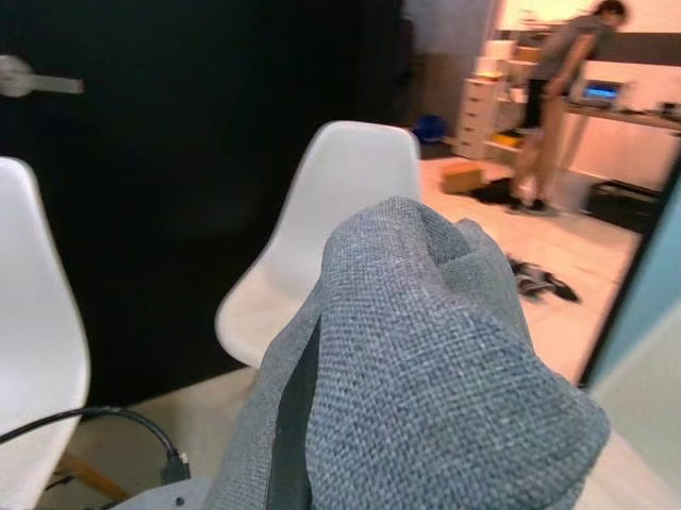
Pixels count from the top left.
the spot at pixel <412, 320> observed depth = 62 mm
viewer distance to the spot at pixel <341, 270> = 79 mm
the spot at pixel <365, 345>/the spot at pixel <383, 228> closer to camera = The spot at pixel <365, 345>
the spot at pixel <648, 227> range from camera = 670 mm
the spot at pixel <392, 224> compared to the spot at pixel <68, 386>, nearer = The spot at pixel <392, 224>
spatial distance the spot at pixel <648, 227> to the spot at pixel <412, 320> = 770 mm
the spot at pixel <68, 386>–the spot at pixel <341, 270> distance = 840 mm
